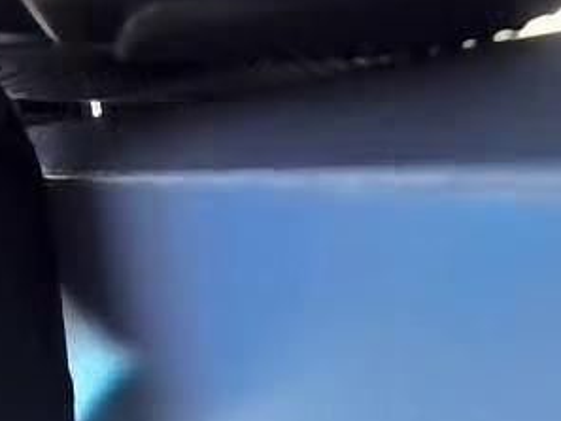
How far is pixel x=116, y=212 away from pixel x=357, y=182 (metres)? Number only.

0.030

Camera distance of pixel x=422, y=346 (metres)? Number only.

0.051

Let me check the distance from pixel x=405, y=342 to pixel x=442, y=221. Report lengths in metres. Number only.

0.012

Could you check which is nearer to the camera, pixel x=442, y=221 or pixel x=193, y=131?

pixel x=442, y=221

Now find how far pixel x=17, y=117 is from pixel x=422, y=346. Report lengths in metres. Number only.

0.045

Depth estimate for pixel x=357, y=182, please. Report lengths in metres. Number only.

0.050

